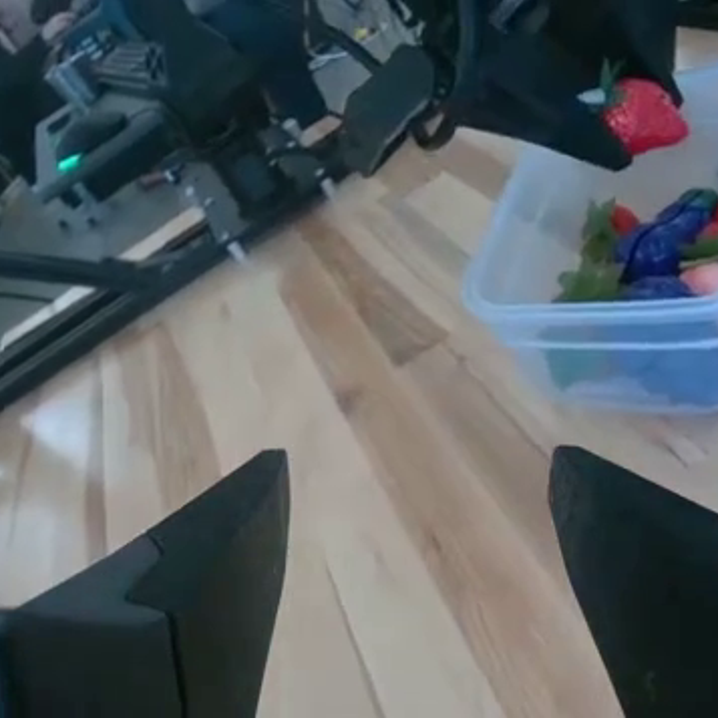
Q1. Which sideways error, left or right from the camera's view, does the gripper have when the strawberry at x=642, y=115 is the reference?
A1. left

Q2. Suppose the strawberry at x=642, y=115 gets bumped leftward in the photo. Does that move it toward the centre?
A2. yes

